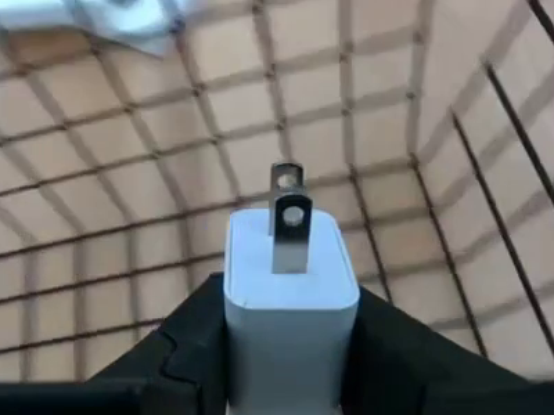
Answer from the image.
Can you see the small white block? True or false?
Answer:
True.
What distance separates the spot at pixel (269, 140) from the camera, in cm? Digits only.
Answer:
23.4
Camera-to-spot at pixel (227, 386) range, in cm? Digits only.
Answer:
8.2
